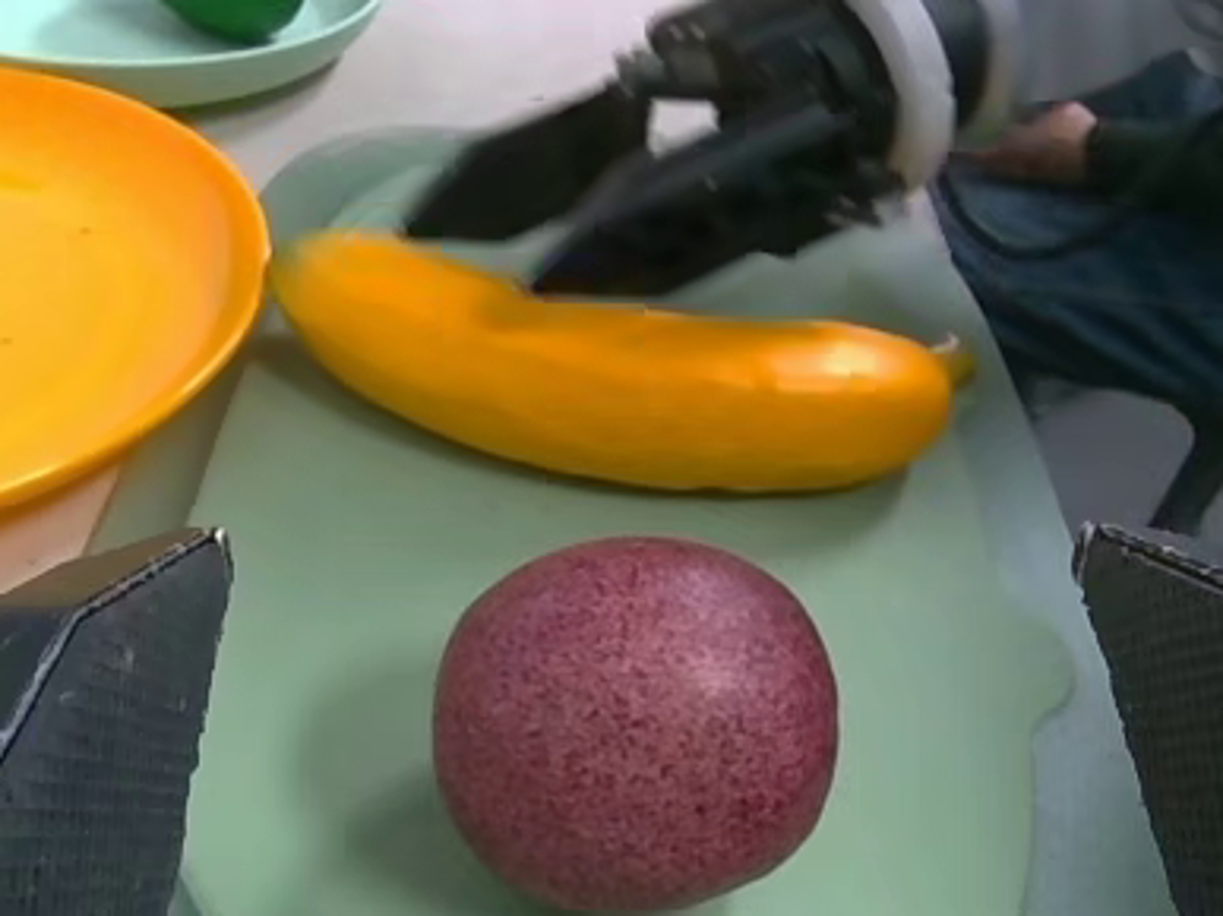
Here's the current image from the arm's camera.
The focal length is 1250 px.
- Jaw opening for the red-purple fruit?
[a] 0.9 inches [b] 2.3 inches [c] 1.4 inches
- b
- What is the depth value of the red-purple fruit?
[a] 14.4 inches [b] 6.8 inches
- b
